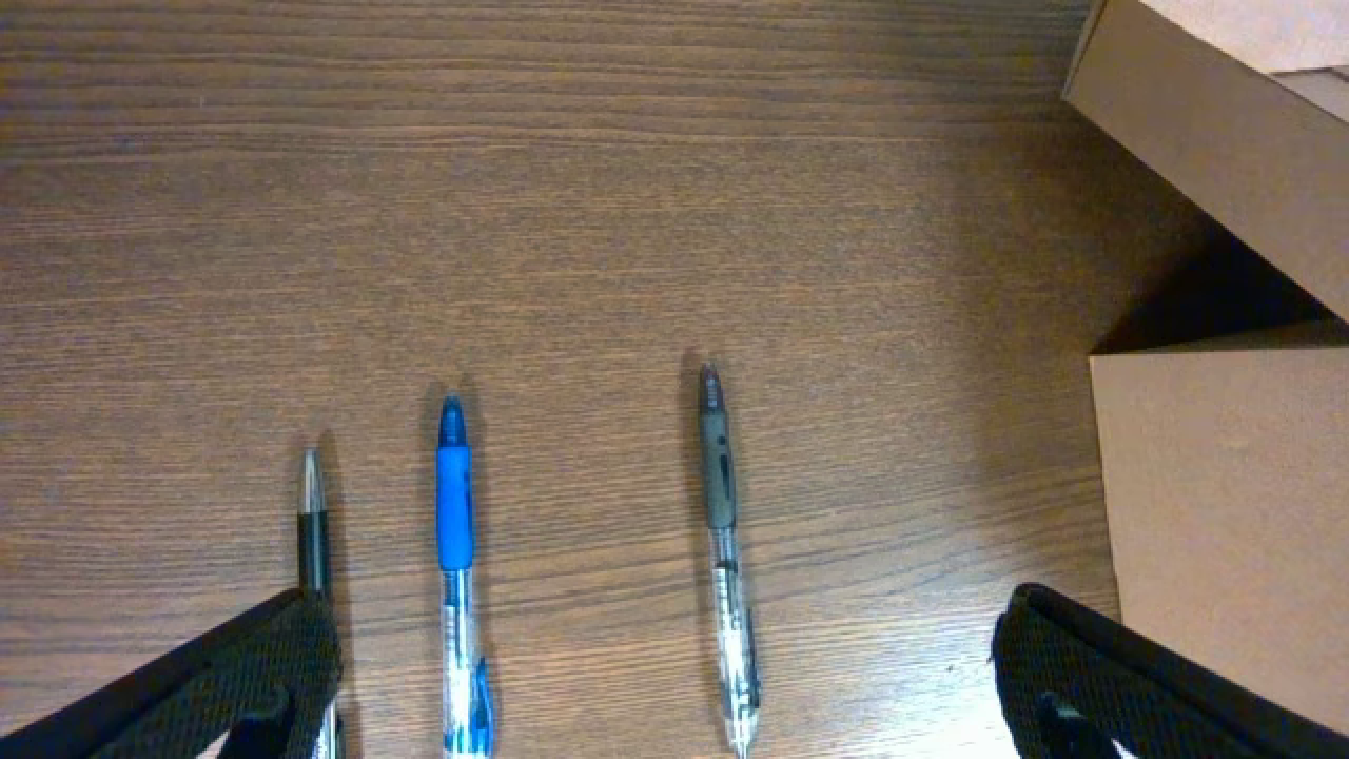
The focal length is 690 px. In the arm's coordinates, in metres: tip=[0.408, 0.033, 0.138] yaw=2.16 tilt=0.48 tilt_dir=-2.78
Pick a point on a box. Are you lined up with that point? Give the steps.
Box: at (1206, 81)
Spot straight below the gripper: (625, 481)
Error right in the picture: about 0.172 m
Error up in the picture: about 0.128 m
Picture right, in the arm's axes = (cos(yaw), sin(yaw)) = (cos(2.16), sin(2.16)) = (-0.556, 0.831)
Picture up, in the arm's axes = (-sin(yaw), cos(yaw)) = (-0.831, -0.556)
Move = error right * picture right + error up * picture up = 0.172 * (-0.556, 0.831) + 0.128 * (-0.831, -0.556) = (-0.202, 0.072) m
Target = tip + move = (0.408, 0.033) + (-0.202, 0.072) = (0.206, 0.105) m
Length of the move = sqrt((-0.202)^2 + 0.072^2) = 0.214 m
Lined up (within 0.02 m)? 0.214 >= 0.02, so no
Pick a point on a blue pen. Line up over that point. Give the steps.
Blue pen: at (466, 709)
Spot straight below the gripper: (625, 481)
Error right in the picture: about -0.053 m
Error up in the picture: about -0.076 m
Picture right, in the arm's axes = (cos(yaw), sin(yaw)) = (cos(2.16), sin(2.16)) = (-0.556, 0.831)
Picture up, in the arm's axes = (-sin(yaw), cos(yaw)) = (-0.831, -0.556)
Move = error right * picture right + error up * picture up = -0.053 * (-0.556, 0.831) + (-0.076) * (-0.831, -0.556) = (0.093, -0.002) m
Target = tip + move = (0.408, 0.033) + (0.093, -0.002) = (0.501, 0.031) m
Length of the move = sqrt(0.093^2 + (-0.002)^2) = 0.093 m
Lined up before the move (within 0.02 m)? 0.093 >= 0.02, so no
